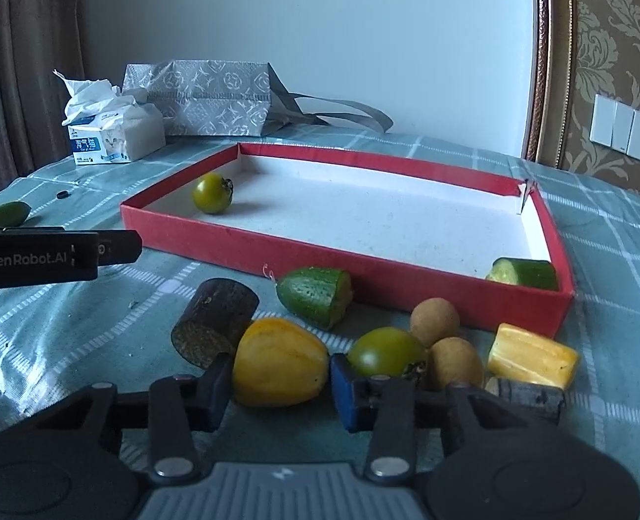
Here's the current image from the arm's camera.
(1) How far does the point at (529,241) lie from the point of view of this shot?
Solution: 28.1 cm
(2) how far away is the point at (532,187) from the camera in this shot
Solution: 30.6 cm
(3) Which is closer to the camera if you compare the point at (328,387) and the point at (512,322)?
Solution: The point at (328,387)
(4) The point at (309,246) is how far from the camera?
Solution: 20.6 cm
(5) How far away from the viewer does the point at (509,40) sit?
Solution: 54.3 cm
